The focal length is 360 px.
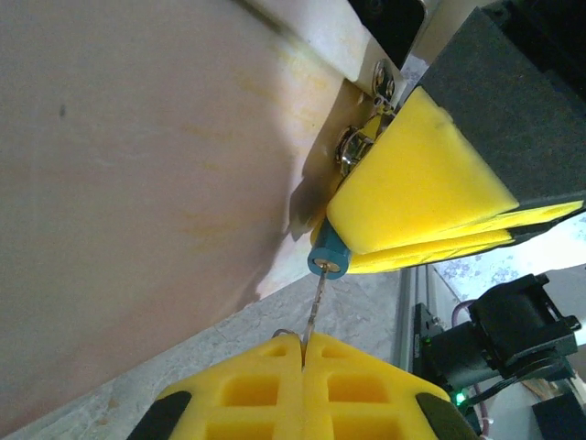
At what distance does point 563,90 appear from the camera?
62mm

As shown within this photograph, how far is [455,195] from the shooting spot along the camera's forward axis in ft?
0.252

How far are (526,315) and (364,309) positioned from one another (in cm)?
15.1

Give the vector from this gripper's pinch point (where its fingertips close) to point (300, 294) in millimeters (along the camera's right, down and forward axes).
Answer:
(7, 30, 220)

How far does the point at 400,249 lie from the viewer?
0.097 metres

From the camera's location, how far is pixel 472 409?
0.411 m

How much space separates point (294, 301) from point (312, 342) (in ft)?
0.725

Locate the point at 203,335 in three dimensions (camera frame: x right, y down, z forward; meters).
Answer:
(-0.051, 0.068, 0.210)

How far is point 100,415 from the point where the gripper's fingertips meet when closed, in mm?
107

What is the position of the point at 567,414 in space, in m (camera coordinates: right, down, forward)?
(0.462, 0.325, 0.596)

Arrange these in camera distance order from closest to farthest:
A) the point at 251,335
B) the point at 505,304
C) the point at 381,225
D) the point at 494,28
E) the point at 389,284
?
the point at 494,28 → the point at 381,225 → the point at 251,335 → the point at 505,304 → the point at 389,284

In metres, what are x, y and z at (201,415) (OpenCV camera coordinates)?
(-0.015, 0.032, 0.059)

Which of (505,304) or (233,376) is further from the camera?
(505,304)

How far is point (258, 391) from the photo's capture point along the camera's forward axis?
73 mm

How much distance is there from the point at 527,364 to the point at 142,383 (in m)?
0.323

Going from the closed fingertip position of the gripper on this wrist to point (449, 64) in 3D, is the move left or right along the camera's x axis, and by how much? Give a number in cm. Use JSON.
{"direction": "right", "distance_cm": 2.9}

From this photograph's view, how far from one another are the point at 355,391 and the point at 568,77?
0.071 meters

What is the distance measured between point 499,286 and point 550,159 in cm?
32.7

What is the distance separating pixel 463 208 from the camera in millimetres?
77

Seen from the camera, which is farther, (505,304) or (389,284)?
(389,284)

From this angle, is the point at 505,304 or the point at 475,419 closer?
the point at 505,304

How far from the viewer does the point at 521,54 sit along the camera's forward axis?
6.3 cm

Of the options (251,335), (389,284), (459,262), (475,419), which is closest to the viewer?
(251,335)

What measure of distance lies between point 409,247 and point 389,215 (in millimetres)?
15

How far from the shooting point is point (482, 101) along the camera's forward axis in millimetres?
68

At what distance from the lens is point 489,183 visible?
0.073 meters

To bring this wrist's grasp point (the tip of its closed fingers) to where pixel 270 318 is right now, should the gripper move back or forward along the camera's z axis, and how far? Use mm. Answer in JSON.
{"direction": "forward", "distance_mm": 170}
